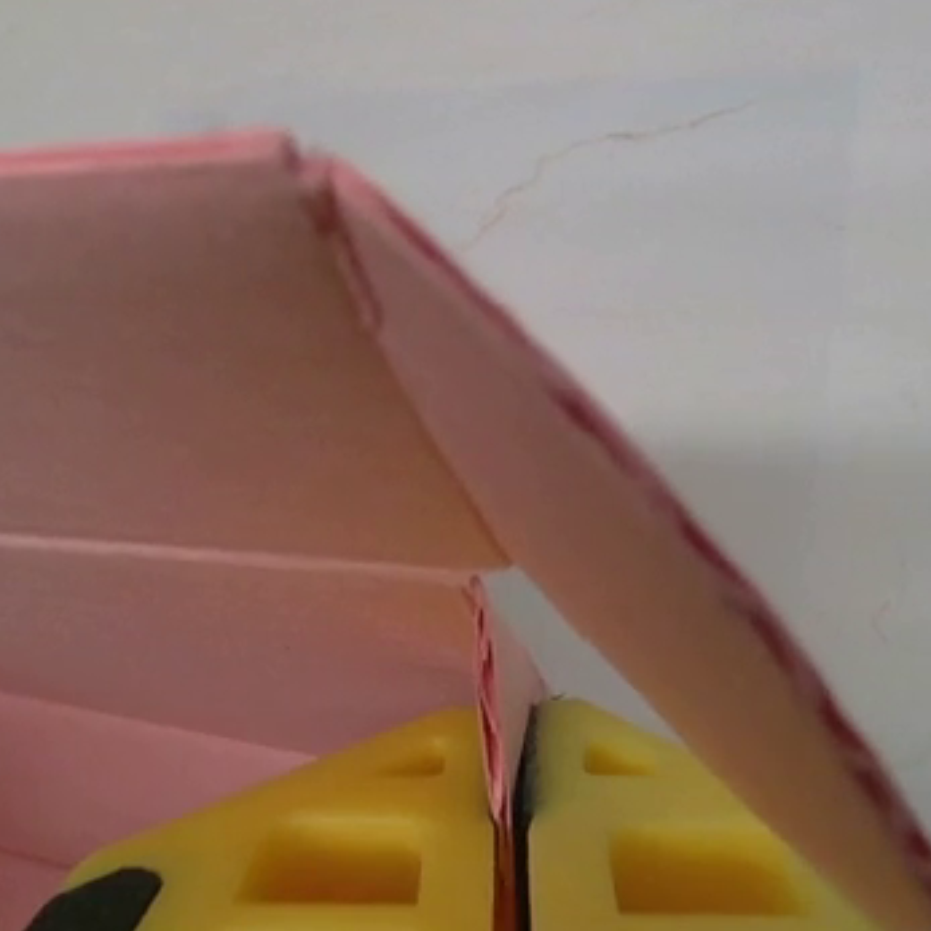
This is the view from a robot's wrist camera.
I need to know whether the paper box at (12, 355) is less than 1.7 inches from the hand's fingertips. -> No.
